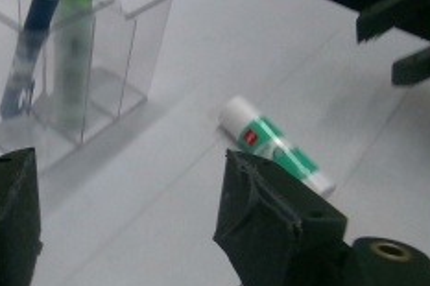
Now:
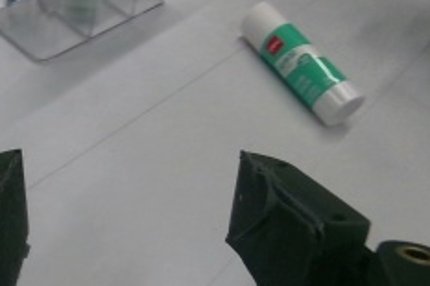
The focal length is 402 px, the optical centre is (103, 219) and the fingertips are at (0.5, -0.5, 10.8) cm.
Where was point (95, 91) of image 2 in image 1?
[89, 198]
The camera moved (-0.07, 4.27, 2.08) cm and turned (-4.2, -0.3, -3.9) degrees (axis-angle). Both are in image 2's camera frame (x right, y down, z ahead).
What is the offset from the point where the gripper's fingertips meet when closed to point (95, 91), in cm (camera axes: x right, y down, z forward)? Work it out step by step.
Same point in image 1: (89, 198)
Lens distortion: small
Without the rotation = (89, 198) rotated by (4.2, 0.3, 3.9) degrees = (93, 167)
Shift in y = 167 - 91 = 76 px
Pixels from centre = 167 - 219 = -52 px
Depth = (focal length * move down - pixels from centre * move ahead) / shift = (402 * 4.27 - (-52) * 2.08) / 76 = (1716.54 - (-108.16)) / 76 = 1824.7 / 76 = 24.0 cm
Right of the camera = (x - centre x) * depth / focal length = (95 - 103) * 24.0 / 402 = -0.5 cm
Down from the camera = (y - centre y) * depth / focal length = (91 - 219) * 24.0 / 402 = -7.6 cm
From the fingertips = (right, down, depth) - fingertips = (-0.5, -7.6, 24.0) - (0.5, -0.5, 10.8) = (-1.0, -7.1, 13.2) cm
Between the fingers? no
